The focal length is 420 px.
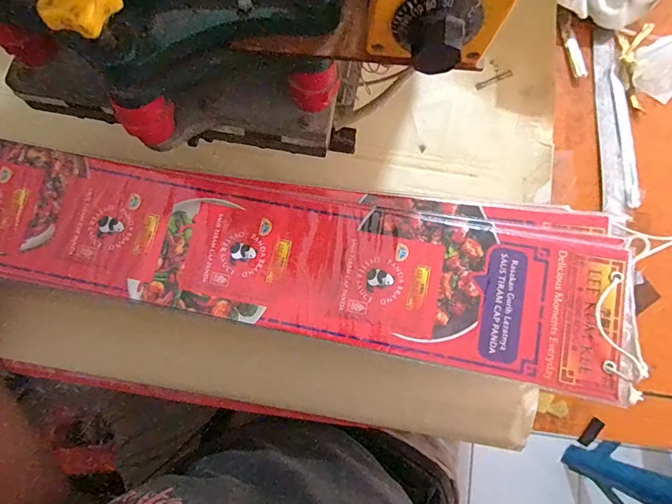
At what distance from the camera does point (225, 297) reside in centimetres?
31.4

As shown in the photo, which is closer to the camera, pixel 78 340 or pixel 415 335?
pixel 415 335

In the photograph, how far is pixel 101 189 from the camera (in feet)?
1.060

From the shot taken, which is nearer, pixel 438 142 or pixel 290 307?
pixel 290 307

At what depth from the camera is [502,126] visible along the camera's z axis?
47.4 centimetres

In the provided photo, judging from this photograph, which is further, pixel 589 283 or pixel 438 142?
pixel 438 142

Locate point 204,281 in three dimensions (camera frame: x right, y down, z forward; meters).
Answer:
(-0.101, 0.023, 0.315)

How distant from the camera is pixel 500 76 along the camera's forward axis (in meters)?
0.472

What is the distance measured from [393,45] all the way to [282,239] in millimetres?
154

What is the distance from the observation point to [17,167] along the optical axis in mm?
321

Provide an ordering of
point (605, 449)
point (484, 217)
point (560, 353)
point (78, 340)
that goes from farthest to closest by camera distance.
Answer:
1. point (605, 449)
2. point (78, 340)
3. point (484, 217)
4. point (560, 353)

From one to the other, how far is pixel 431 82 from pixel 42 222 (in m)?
0.410

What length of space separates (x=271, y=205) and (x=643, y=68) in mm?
461

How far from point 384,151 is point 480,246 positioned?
7.45 inches

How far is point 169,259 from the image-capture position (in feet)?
1.041

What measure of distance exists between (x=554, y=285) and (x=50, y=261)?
378 mm

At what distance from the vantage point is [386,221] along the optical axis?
32.5 centimetres

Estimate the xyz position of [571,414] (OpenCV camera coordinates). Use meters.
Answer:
(0.234, 0.162, 0.428)

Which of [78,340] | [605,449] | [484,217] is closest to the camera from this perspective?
[484,217]

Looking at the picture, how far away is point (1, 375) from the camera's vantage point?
0.405 m

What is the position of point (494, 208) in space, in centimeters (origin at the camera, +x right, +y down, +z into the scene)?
(12.4, -3.4, 33.5)

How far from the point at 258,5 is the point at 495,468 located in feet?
4.211

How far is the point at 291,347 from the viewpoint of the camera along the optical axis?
411 mm
